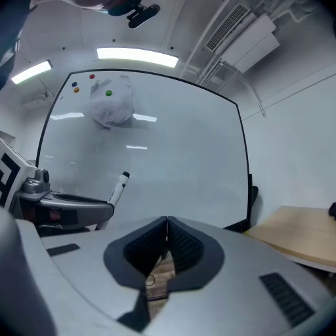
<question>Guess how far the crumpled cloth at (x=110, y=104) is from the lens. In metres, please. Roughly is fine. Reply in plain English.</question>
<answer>Around 0.37 m.</answer>
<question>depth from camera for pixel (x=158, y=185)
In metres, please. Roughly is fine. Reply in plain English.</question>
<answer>Its depth is about 0.40 m.</answer>
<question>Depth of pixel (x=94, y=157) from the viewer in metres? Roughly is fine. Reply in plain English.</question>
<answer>I'd estimate 0.34 m.</answer>
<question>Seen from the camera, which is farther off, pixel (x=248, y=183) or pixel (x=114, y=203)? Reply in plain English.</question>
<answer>Looks like pixel (x=248, y=183).</answer>
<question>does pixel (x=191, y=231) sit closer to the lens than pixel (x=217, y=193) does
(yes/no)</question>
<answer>yes</answer>
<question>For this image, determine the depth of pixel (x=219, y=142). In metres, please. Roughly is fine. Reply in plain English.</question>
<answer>Roughly 0.53 m from the viewpoint.</answer>
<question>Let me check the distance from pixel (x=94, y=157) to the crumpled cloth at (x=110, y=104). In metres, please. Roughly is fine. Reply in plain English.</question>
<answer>Roughly 0.25 m.</answer>
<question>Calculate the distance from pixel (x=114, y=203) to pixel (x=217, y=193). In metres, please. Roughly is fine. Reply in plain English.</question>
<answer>0.49 m or so.</answer>
